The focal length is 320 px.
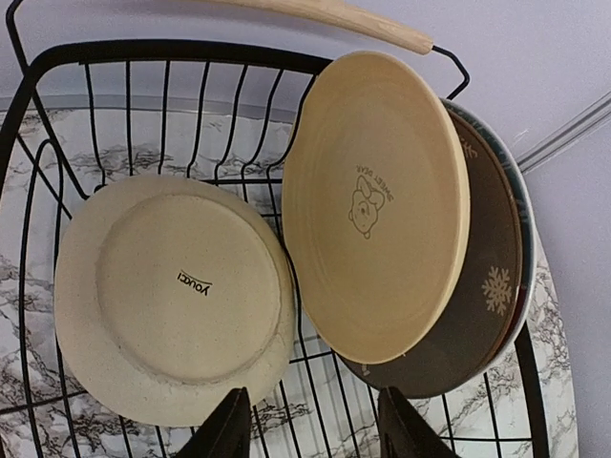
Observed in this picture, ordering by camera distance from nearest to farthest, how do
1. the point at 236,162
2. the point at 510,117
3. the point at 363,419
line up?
the point at 363,419 → the point at 236,162 → the point at 510,117

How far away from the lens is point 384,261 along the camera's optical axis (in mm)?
188

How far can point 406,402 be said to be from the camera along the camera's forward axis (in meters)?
0.08

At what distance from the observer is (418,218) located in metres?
0.16

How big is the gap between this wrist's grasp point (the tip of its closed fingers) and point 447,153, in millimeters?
112

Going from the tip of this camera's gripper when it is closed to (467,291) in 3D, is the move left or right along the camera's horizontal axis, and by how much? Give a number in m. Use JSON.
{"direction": "right", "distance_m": 0.086}

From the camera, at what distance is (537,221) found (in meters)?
0.59

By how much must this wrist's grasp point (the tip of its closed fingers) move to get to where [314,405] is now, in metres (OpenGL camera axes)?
(0.002, -0.101, -0.173)

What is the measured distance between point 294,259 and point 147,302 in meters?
0.13

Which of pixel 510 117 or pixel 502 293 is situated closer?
pixel 502 293

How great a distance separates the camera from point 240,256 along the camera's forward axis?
0.24 metres

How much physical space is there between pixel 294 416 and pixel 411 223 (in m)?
0.20

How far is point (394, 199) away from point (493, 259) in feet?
0.21

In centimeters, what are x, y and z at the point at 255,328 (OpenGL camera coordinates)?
(-4.0, -6.7, -22.3)

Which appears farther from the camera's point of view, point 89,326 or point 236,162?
point 236,162

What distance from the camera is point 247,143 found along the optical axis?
1.133 feet

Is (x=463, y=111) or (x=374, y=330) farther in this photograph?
(x=374, y=330)

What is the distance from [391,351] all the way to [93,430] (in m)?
0.24

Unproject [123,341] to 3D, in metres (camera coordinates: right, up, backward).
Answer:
(-0.118, -0.066, -0.173)

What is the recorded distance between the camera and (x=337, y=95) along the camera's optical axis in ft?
0.66

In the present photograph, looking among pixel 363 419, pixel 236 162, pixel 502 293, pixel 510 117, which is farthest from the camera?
pixel 510 117

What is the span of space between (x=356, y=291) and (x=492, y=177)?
113mm

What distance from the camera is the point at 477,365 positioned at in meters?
0.15

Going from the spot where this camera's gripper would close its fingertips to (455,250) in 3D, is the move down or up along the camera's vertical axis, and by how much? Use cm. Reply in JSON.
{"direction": "up", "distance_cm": 4.7}

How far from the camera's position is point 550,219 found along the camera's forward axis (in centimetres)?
56.5

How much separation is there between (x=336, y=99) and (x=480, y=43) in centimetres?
27.1

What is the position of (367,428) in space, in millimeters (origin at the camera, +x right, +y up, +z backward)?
(55, -189, -275)
